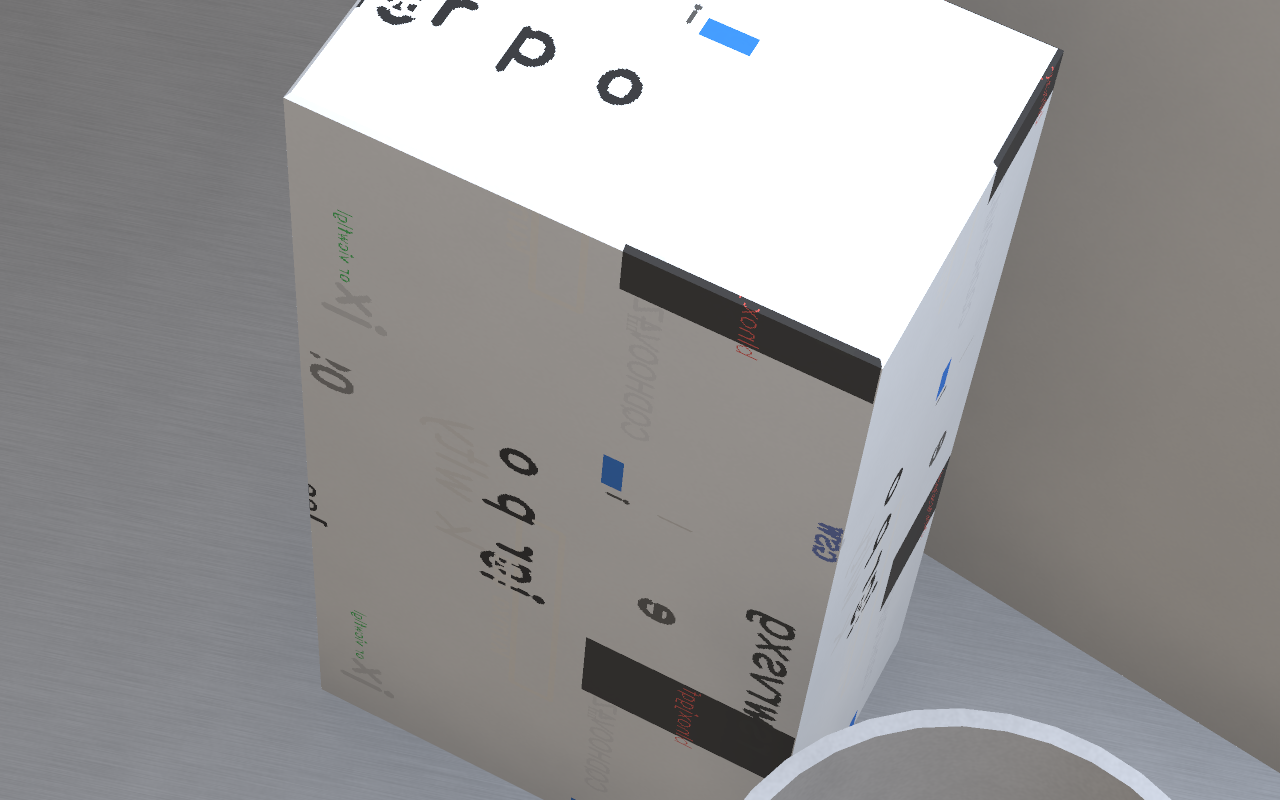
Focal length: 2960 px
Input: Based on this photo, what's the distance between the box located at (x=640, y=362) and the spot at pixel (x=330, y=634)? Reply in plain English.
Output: The direct distance between the box located at (x=640, y=362) and the spot at pixel (x=330, y=634) works out to 0.142 metres.
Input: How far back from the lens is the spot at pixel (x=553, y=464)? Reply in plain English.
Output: The spot at pixel (x=553, y=464) lies at roughly 0.456 metres from the camera.
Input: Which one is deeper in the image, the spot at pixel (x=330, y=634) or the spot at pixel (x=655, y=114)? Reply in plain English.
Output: Of the spot at pixel (x=655, y=114) and the spot at pixel (x=330, y=634), the one with the larger depth is the spot at pixel (x=330, y=634).
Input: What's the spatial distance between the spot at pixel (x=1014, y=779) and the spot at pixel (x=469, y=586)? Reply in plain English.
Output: The segment joining the spot at pixel (x=1014, y=779) and the spot at pixel (x=469, y=586) has a length of 0.103 metres.
